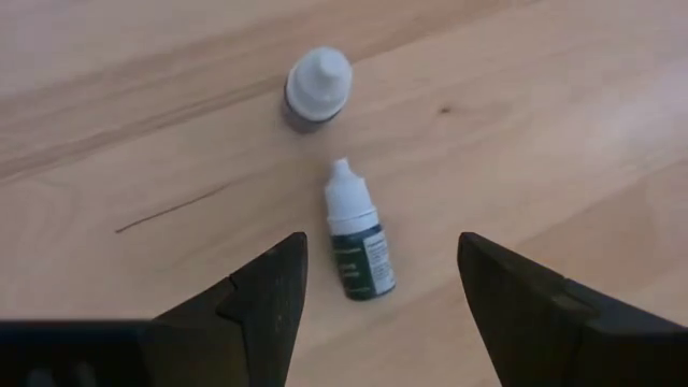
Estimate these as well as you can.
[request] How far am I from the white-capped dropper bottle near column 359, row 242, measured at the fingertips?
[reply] About 0.6cm.
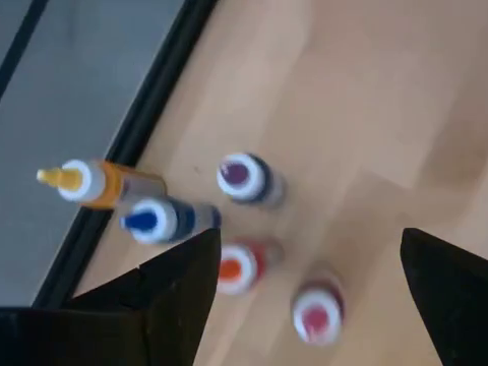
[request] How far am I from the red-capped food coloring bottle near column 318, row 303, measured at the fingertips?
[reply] About 9.4cm.
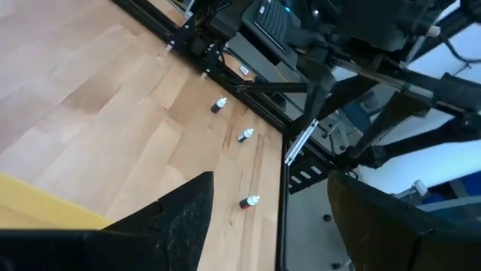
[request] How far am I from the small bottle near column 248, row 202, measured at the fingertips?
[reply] About 39.7cm.
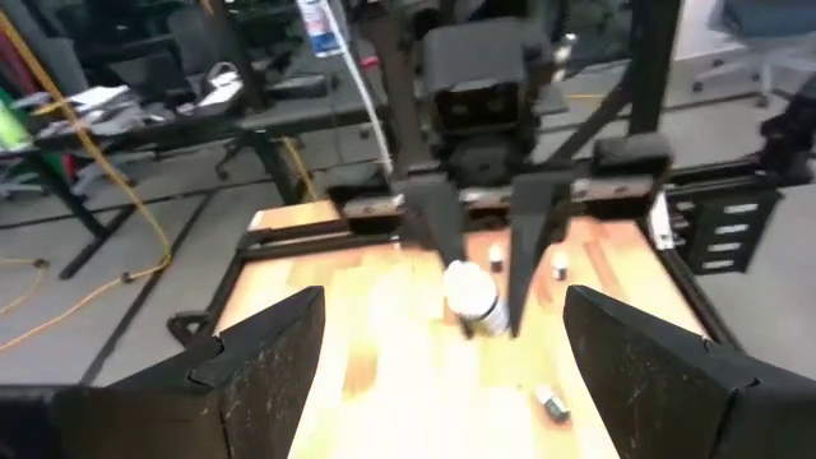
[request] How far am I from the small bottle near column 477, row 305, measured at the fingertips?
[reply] About 7.0cm.
